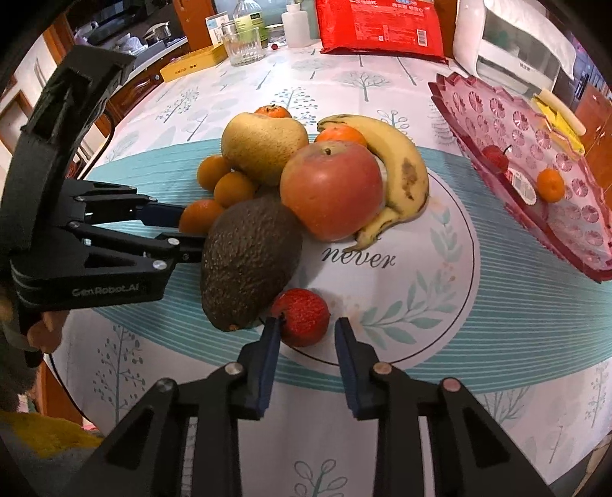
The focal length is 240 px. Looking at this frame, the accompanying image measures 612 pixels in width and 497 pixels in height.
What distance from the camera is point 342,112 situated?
23.5 centimetres

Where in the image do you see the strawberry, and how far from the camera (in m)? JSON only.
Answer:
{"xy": [302, 322], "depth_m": 0.117}

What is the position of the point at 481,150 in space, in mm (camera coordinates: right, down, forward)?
(198, -128, 186)

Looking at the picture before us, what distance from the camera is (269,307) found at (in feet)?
0.47

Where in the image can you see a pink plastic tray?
[574,245]

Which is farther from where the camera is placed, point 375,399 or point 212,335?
point 212,335

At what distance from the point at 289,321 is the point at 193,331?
85 mm

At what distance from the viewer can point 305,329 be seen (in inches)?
4.61

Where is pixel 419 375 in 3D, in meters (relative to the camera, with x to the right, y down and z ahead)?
(0.074, 0.074, 0.127)

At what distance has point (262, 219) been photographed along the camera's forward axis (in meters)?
0.12

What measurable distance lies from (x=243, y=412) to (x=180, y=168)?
259mm

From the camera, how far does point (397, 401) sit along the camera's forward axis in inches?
2.33

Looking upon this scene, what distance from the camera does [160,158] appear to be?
0.798ft

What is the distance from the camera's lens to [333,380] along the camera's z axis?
13.3 cm

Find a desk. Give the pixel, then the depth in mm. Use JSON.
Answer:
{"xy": [497, 344], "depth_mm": 124}

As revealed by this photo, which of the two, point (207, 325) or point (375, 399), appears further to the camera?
point (207, 325)

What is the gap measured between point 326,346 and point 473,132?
0.27 m

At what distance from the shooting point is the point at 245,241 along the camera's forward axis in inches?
4.57

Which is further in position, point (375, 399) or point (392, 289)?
point (392, 289)

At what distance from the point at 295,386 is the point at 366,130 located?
20.9 centimetres
